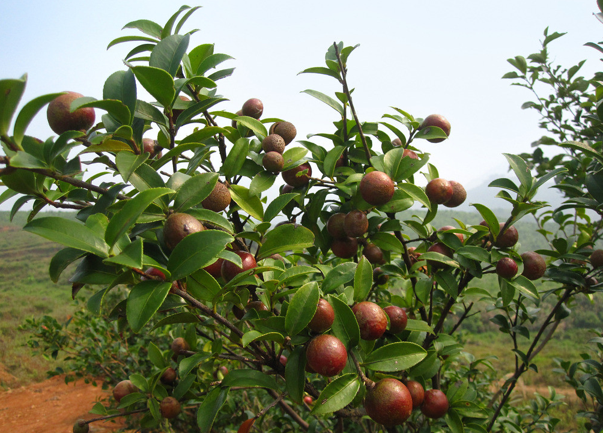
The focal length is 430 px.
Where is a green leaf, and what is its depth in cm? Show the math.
Pixel: (68, 235)
Opposite edges: (29, 222), (108, 248)
Size in the image = sqrt((108 - 29)^2 + (248 - 222)^2) = 83 px
Actual size: about 5.4 cm
Depth = focal length * actual size / size in the image = 430 * 5.4 / 83 = 28.0 cm
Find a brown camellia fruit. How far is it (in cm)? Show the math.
Pixel: (388, 402)
Opposite edges: (369, 387), (408, 418)
Size in the image = sqrt((408 - 369)^2 + (418 - 387)^2) = 50 px
Actual size: about 3.9 cm
Depth = focal length * actual size / size in the image = 430 * 3.9 / 50 = 33.5 cm
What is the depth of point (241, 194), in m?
0.427
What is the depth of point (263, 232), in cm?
40.5
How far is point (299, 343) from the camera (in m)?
0.350
